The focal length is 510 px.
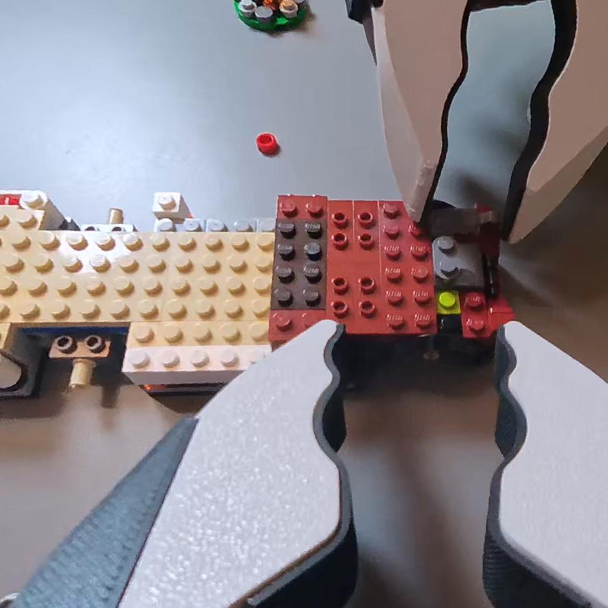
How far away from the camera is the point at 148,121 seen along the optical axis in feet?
0.77

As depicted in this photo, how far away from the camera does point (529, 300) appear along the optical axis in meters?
0.17

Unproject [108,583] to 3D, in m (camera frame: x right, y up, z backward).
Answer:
(-0.024, -0.036, -0.069)

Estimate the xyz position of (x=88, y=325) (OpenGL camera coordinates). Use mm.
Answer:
(-59, -8, -168)

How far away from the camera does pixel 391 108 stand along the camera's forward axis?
0.486 feet

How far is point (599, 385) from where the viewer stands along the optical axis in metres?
0.09

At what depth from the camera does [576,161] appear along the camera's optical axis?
13.8 centimetres

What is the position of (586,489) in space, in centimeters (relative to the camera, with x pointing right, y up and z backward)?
(4.3, -2.9, -6.8)

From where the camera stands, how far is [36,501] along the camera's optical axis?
0.16 m

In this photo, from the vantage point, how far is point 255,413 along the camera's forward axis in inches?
3.82

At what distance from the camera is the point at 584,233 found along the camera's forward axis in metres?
0.18

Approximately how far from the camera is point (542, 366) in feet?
0.32
